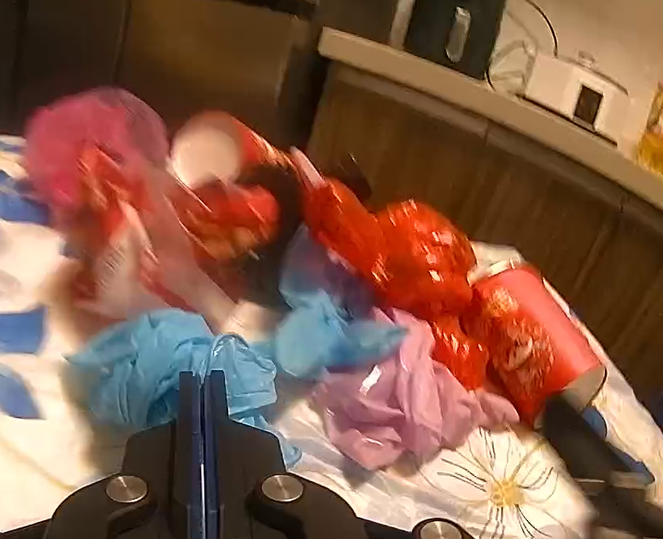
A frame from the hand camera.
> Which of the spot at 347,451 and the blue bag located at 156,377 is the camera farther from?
the spot at 347,451
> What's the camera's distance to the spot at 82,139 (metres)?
approx. 0.256 metres
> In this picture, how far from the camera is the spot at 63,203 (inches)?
approx. 10.4 inches
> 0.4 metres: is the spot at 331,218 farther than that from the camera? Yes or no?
no
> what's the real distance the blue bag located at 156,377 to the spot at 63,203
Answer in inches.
approx. 7.3 inches
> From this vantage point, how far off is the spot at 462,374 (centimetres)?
approx. 25.5 centimetres
